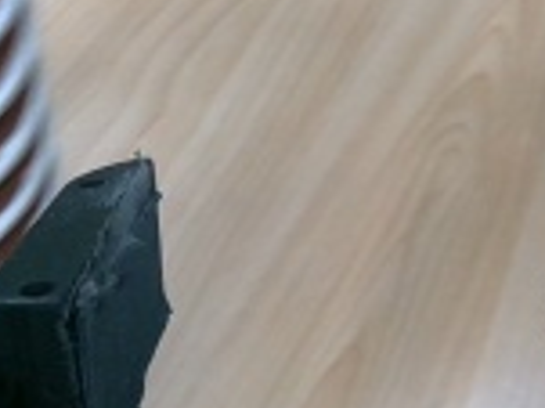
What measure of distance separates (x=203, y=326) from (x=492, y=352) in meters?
0.10

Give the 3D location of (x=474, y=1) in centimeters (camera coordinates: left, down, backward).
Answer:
(-10.1, -10.0, -38.8)

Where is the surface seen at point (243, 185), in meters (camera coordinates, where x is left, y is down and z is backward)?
(0.010, -0.006, -0.293)

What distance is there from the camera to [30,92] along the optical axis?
0.527 ft

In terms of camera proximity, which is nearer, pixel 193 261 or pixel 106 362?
pixel 106 362

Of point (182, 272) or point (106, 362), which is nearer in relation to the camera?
point (106, 362)

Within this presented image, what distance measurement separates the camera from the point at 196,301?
258mm

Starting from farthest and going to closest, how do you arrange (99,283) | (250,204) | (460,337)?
(250,204) → (460,337) → (99,283)

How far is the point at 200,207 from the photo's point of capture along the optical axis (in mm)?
284

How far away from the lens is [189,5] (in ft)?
1.18

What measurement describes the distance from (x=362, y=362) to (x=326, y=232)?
53mm

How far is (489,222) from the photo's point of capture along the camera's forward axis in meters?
0.29

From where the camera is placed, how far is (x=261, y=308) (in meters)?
0.26

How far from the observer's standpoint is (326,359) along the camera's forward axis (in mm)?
248

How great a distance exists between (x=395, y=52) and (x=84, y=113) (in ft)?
0.46

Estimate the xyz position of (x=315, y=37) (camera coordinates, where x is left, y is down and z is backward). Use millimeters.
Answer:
(-20, -74, -355)

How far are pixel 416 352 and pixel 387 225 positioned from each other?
5.3 centimetres

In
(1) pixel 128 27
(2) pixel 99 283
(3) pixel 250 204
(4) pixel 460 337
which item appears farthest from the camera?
(1) pixel 128 27

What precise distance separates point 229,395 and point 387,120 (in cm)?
14.1

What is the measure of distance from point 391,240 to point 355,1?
0.14 meters

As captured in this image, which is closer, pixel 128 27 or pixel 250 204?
pixel 250 204

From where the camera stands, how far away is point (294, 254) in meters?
0.27

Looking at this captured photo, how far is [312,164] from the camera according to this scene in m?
0.30
